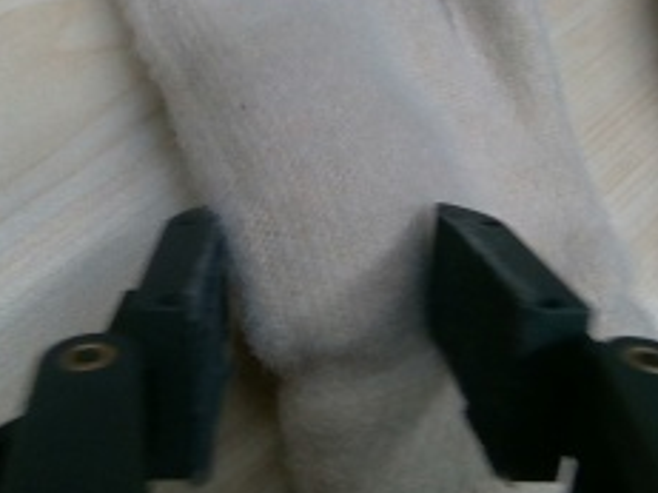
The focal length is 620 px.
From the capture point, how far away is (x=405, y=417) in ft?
0.31

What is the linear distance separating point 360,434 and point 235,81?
0.198 feet

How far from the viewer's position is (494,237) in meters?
0.09

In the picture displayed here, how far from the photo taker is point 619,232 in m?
0.15

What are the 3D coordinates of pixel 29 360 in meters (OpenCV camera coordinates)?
(-0.055, 0.021, 0.110)

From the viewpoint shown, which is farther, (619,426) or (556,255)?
(556,255)

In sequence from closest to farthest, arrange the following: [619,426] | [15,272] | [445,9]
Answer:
[619,426] → [15,272] → [445,9]

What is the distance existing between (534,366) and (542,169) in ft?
0.23

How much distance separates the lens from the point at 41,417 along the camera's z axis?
0.06 metres

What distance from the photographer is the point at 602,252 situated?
5.24 inches

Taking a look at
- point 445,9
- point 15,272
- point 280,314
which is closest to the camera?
point 280,314

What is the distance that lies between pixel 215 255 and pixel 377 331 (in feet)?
0.09

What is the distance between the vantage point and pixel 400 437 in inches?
3.74

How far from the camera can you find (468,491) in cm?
9.6

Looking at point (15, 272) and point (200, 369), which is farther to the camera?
point (15, 272)

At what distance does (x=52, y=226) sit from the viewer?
118 millimetres

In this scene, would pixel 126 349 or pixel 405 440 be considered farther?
pixel 405 440

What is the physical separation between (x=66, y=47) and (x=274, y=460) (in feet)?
0.32

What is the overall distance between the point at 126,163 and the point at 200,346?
65 mm

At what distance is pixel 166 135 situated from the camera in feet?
0.42

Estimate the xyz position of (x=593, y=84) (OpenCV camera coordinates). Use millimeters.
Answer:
(68, -42, 163)

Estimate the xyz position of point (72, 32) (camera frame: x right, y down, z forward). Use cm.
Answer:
(-5.7, -4.8, 13.1)

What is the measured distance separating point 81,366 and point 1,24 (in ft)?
0.32
